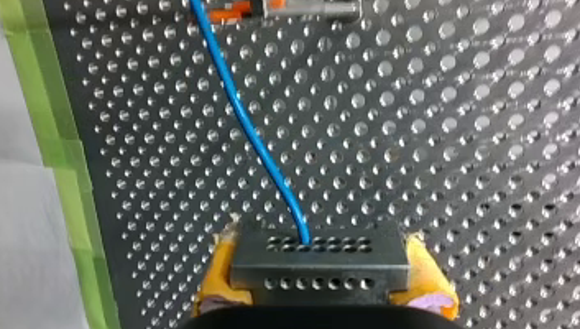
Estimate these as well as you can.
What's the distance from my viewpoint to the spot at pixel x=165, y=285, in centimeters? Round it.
46 centimeters
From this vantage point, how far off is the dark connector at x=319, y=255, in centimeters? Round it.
11 centimeters
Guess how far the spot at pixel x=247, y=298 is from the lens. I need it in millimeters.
113 millimeters
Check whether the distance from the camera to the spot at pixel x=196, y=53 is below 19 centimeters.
nope
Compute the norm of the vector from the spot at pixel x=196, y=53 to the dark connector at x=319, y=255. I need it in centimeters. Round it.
29 centimeters
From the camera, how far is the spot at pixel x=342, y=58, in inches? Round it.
13 inches
